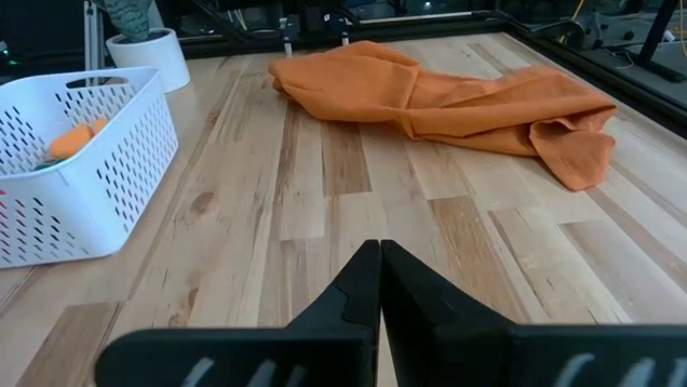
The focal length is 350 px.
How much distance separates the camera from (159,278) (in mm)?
254

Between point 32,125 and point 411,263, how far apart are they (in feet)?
1.26

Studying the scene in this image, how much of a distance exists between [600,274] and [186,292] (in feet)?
0.93

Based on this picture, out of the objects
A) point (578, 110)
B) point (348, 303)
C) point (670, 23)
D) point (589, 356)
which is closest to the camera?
point (589, 356)

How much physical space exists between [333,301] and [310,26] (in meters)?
0.69

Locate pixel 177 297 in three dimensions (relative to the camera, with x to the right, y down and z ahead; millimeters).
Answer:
(-113, 71, 240)

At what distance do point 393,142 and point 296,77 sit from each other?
180mm

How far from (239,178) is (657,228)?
0.35 meters

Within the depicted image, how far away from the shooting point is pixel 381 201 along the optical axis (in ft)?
0.99

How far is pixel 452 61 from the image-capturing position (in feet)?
1.89

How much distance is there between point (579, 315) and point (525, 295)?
1.23 inches

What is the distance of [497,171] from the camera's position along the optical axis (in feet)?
1.06

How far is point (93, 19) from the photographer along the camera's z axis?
538 millimetres

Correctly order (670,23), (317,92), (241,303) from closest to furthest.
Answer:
(241,303)
(317,92)
(670,23)

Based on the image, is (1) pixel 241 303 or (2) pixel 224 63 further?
(2) pixel 224 63

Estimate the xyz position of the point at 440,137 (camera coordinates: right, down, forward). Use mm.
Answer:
(103, -59, 372)

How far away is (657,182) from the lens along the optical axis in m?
0.30

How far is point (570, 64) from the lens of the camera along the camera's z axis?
0.52 meters

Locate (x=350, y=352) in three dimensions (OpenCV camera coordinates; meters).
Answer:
(0.001, 0.016, 0.035)

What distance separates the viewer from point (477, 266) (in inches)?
9.63

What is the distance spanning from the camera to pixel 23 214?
0.23 m

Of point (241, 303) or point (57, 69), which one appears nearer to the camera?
point (241, 303)

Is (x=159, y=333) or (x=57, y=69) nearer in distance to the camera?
(x=159, y=333)
